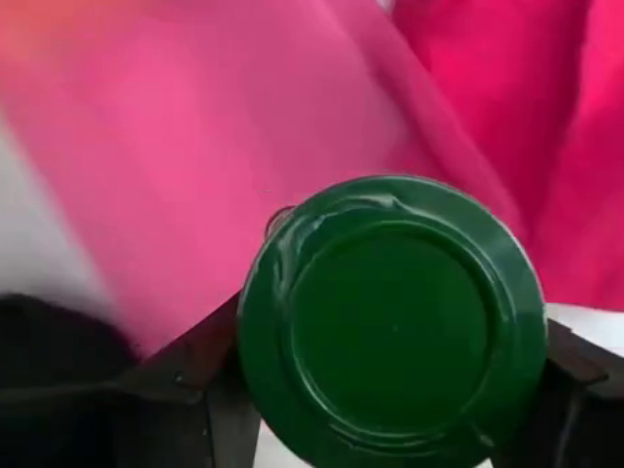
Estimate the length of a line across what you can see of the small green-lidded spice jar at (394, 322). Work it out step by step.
True span ≈ 4.6 cm
Edges: (238, 322), (546, 322)
Apparent span = 546 - 238 = 308 px
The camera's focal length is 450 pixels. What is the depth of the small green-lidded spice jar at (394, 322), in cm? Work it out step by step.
Depth = focal length × true span / apparent span = 450 × 4.6 / 308 = 6.7 cm
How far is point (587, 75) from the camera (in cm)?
21.9
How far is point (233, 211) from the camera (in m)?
0.275
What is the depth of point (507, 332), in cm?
6.6
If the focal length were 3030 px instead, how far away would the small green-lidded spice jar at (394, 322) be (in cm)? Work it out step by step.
Depth = focal length × true span / apparent span = 3030 × 4.6 / 308 = 45.3 cm
